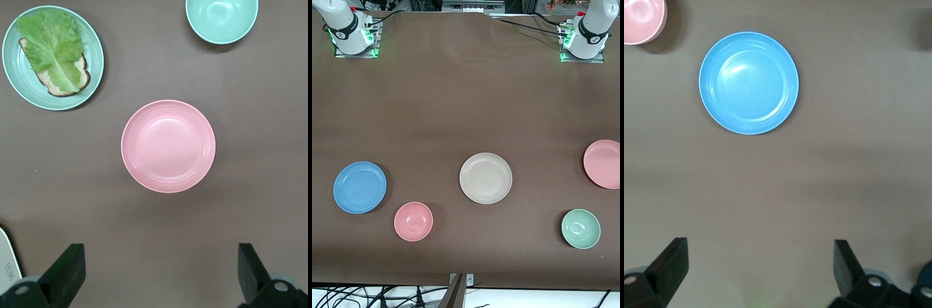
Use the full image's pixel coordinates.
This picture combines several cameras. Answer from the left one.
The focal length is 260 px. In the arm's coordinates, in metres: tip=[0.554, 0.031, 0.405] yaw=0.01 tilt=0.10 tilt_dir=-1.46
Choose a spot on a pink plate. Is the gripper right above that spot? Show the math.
Pink plate: pixel (168, 145)
Where the gripper would land: (171, 144)
Error right in the picture ~ -0.007 m
Error up in the picture ~ -0.003 m
Picture right, in the arm's axes = (cos(yaw), sin(yaw)) = (cos(0.01), sin(0.01)) = (1.000, 0.010)
Picture up, in the arm's axes = (-sin(yaw), cos(yaw)) = (-0.010, 1.000)
Move = error right * picture right + error up * picture up = -0.007 * (1.000, 0.010) + (-0.003) * (-0.010, 1.000) = (-0.007, -0.003) m
Goal = tip + move = (0.554, 0.031) + (-0.007, -0.003) = (0.547, 0.028) m
Length of the move = sqrt((-0.007)**2 + (-0.003)**2) = 0.008 m
Lined up (within 0.02 m)? 0.008 < 0.02, so yes
